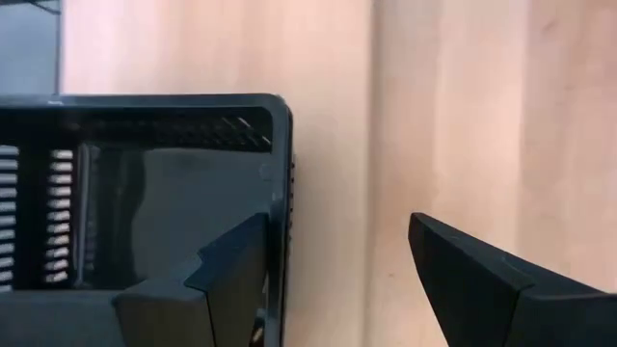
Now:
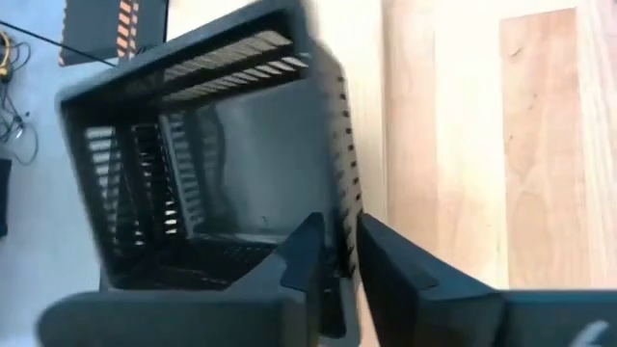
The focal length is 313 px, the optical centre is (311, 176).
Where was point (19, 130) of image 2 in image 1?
out of view
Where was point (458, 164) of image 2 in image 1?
[461, 171]
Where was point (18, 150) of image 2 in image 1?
out of view
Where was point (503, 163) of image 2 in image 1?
[518, 173]
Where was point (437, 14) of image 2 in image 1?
out of view
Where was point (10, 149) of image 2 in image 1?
out of view
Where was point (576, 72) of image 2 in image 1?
out of view
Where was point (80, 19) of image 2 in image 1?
out of view
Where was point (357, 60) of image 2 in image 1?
[337, 24]
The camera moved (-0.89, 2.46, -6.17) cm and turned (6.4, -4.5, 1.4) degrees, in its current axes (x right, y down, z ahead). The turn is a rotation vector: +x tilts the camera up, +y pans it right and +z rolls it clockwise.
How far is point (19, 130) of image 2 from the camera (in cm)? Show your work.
In image 1: out of view, so can't triangulate
Depth: about 174.4 cm
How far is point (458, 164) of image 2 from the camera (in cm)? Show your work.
In image 1: (461, 171)
Lens distortion: small
Corrected for the turn = (461, 171) rotated by (-6.4, 4.5, -1.4) degrees = (493, 202)
Shift in y = 202 - 164 = 38 px
Pixels from centre = 202 - 176 = 26 px
Depth = (focal length * move down - pixels from centre * move ahead) / shift = (313 * 2.46 - 26 * (-6.17)) / 38 = (769.98 - (-160.42)) / 38 = 930.4 / 38 = 24.5 cm
